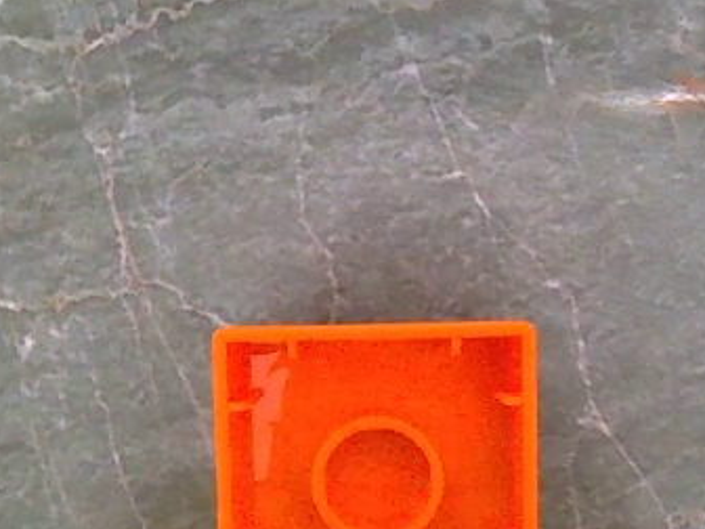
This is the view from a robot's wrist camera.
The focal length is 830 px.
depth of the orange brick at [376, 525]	81 mm
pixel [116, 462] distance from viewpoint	95 mm
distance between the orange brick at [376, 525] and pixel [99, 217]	47 mm
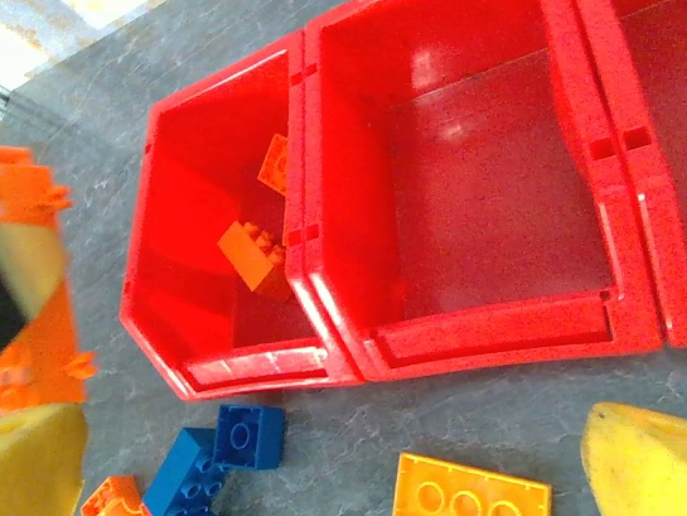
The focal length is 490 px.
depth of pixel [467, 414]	233 mm
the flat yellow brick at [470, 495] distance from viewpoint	209 mm
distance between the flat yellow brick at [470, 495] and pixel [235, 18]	421 mm
